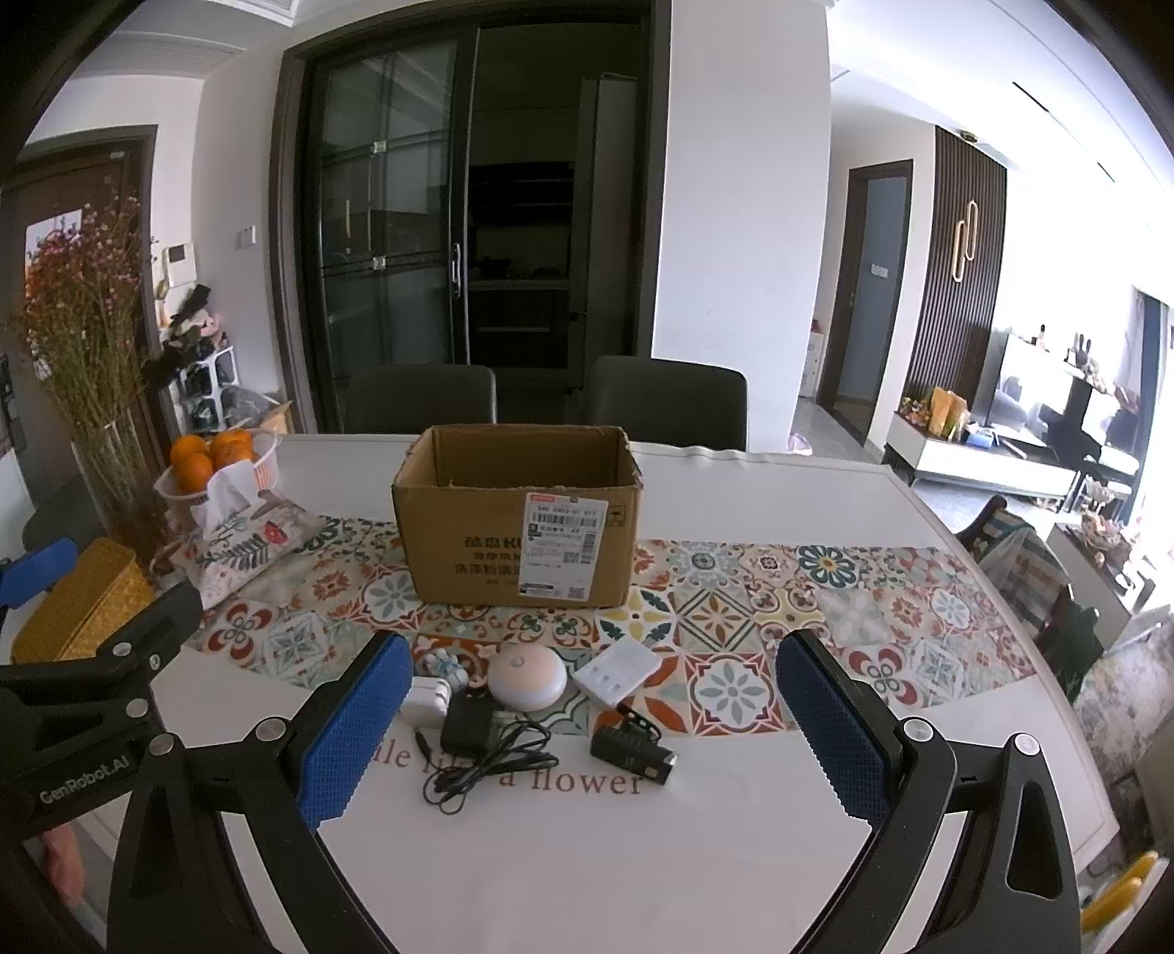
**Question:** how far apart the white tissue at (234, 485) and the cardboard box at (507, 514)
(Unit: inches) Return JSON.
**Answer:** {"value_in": 15.7}

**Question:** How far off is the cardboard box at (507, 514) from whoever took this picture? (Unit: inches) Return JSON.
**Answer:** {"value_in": 16.4}

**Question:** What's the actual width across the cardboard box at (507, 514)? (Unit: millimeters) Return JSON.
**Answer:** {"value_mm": 232}

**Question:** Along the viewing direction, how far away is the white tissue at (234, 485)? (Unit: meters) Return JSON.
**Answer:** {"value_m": 0.459}

